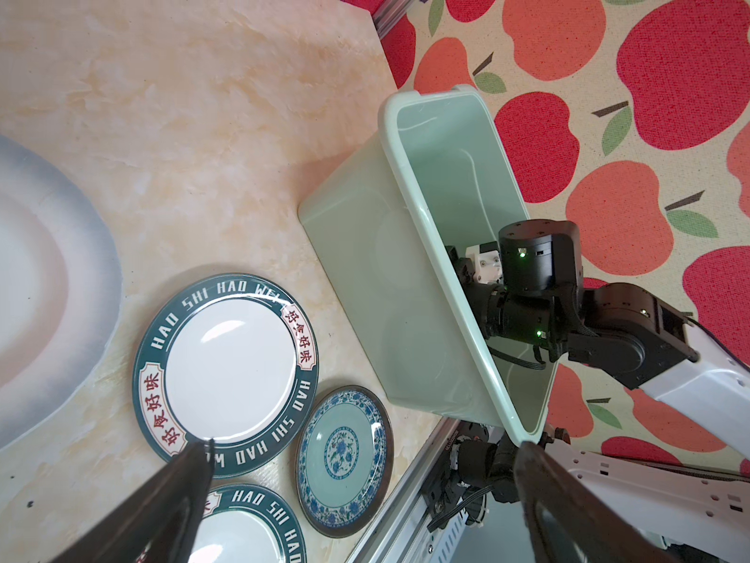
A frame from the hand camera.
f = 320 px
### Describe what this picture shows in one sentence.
A robot arm reaches into a pale green plastic bin standing on a marbled surface beside several plates, with an apple-patterned backdrop behind it.

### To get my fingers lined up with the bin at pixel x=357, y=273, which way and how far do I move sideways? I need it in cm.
0.7 centimeters to the left

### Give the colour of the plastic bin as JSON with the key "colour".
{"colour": "pale green"}

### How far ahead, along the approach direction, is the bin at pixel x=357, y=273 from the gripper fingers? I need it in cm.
around 28.6 centimeters

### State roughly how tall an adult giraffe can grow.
An adult giraffe can grow to roughly 5.5 metres tall.

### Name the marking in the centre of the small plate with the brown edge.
A round blue floral design

